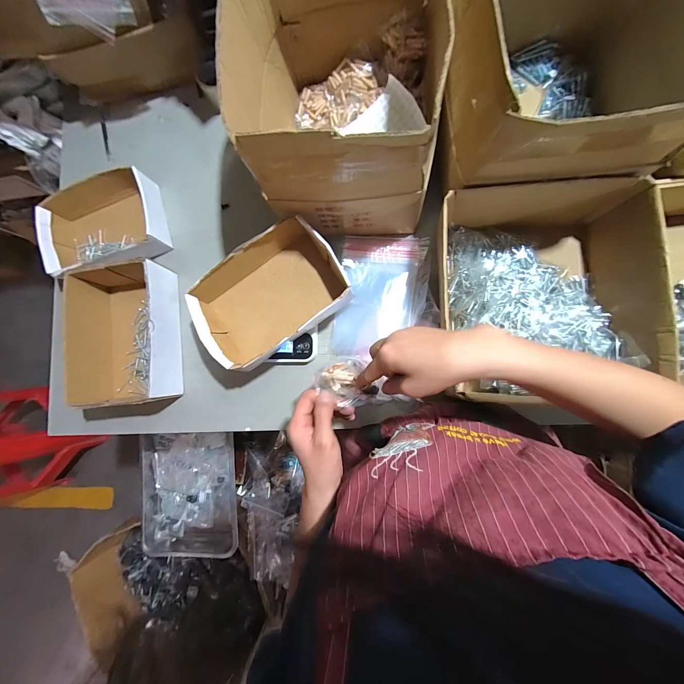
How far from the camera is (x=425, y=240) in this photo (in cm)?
54.3

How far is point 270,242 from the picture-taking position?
52.2cm

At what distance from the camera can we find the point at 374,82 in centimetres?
53.8

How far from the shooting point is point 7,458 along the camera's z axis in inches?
46.21

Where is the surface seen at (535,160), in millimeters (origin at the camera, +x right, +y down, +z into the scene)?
(251, -236, 385)

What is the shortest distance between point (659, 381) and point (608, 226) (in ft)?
0.994

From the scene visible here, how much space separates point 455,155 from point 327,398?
394mm

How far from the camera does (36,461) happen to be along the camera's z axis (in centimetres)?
137.2

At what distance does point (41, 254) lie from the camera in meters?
0.586

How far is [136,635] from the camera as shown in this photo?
3.296 feet

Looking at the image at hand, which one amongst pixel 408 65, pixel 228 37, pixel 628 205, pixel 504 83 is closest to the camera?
pixel 504 83

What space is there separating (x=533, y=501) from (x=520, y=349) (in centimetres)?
12.3

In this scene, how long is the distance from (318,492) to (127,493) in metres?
1.672

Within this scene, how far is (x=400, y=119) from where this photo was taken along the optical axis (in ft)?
1.552

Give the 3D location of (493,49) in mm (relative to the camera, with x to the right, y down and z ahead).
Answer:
(169, -326, 330)

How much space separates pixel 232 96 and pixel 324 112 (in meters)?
0.261

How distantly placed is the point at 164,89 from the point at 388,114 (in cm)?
53.0

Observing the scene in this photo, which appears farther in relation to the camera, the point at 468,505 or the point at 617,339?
the point at 617,339

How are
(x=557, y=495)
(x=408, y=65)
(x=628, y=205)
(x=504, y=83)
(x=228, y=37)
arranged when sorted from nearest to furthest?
(x=557, y=495) → (x=504, y=83) → (x=228, y=37) → (x=628, y=205) → (x=408, y=65)

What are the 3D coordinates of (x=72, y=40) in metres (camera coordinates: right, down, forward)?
(-0.539, -0.602, 0.592)

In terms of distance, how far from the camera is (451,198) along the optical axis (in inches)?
16.92

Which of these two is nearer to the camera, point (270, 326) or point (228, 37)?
point (228, 37)

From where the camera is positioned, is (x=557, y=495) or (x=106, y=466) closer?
(x=557, y=495)
